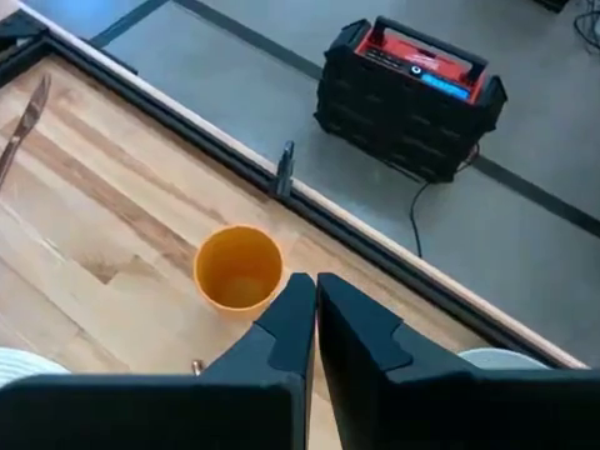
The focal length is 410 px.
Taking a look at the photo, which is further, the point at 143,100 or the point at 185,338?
the point at 143,100

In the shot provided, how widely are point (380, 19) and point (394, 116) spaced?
0.951 ft

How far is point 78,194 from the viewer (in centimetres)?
48.2

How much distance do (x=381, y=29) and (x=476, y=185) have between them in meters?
0.660

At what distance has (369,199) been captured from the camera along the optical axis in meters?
1.419

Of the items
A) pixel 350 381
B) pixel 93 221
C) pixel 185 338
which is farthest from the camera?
pixel 93 221

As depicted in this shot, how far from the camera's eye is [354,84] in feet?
4.180

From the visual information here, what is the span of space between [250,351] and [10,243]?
50.1 cm

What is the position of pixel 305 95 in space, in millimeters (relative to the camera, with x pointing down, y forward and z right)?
(-510, 1603, 22)

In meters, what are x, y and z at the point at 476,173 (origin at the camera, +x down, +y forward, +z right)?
(-0.191, 1.508, 0.649)

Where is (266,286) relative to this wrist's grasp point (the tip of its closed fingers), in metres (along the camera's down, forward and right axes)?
(0.044, 0.297, -0.040)

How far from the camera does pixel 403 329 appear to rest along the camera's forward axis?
73 mm

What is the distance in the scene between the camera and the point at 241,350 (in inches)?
2.55

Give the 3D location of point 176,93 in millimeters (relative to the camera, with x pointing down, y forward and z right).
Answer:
(-511, 1557, -477)

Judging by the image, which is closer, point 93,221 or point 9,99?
point 93,221

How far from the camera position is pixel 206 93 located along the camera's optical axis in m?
1.566

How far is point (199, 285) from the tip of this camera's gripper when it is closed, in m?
0.253

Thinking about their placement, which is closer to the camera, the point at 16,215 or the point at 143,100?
the point at 16,215

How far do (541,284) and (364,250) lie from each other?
1.131m

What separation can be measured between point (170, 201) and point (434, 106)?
95.4 cm

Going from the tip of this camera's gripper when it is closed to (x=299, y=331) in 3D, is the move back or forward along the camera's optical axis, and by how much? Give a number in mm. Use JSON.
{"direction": "back", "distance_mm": 38}

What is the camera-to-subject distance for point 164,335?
1.379ft

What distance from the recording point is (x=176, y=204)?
0.487 metres

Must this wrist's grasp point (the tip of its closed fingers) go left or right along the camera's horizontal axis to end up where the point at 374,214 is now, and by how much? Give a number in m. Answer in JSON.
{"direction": "right", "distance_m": 0.245}

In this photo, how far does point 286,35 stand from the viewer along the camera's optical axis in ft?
5.730

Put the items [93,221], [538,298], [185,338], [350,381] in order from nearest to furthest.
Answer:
[350,381] < [185,338] < [93,221] < [538,298]

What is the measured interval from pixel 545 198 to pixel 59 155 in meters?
1.546
